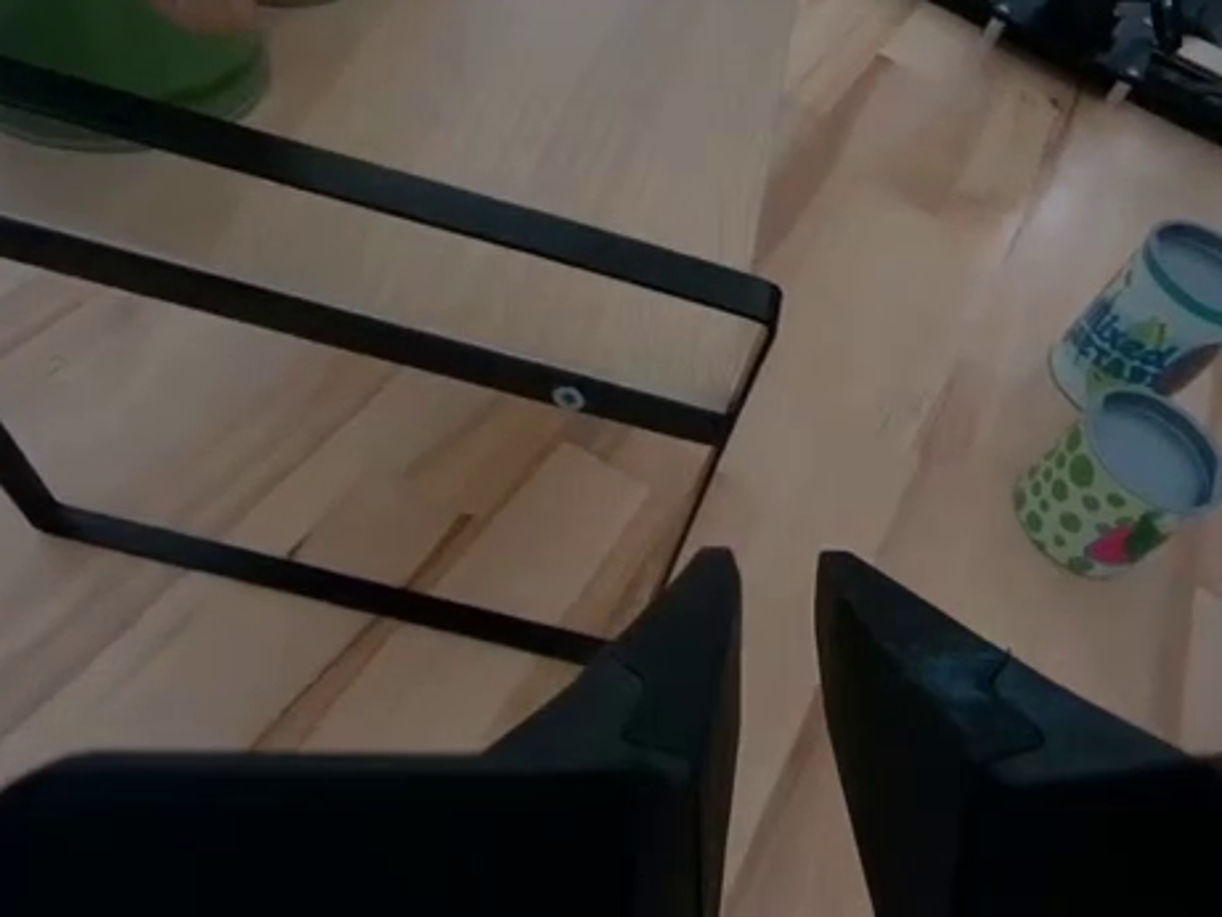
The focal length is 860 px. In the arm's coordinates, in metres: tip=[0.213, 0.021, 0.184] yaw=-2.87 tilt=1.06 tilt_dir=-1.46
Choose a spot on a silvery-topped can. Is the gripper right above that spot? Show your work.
Silvery-topped can: pixel (1186, 298)
Spot straight below the gripper: (567, 914)
Offset right in the image ≈ 0.235 m
Offset up in the image ≈ 0.239 m
Image right, in the arm's axes = (cos(yaw), sin(yaw)) = (cos(-2.87), sin(-2.87)) = (-0.963, -0.268)
Image up, in the arm's axes = (-sin(yaw), cos(yaw)) = (0.268, -0.963)
Move = offset right × image right + offset up × image up = 0.235 × (-0.963, -0.268) + 0.239 × (0.268, -0.963) = (-0.162, -0.293) m
Target = tip + move = (0.213, 0.021) + (-0.162, -0.293) = (0.051, -0.272) m
Distance to move = √((-0.162)² + (-0.293)²) = 0.335 m
Lined up (within 0.02 m)? 0.335 ≥ 0.02, so no
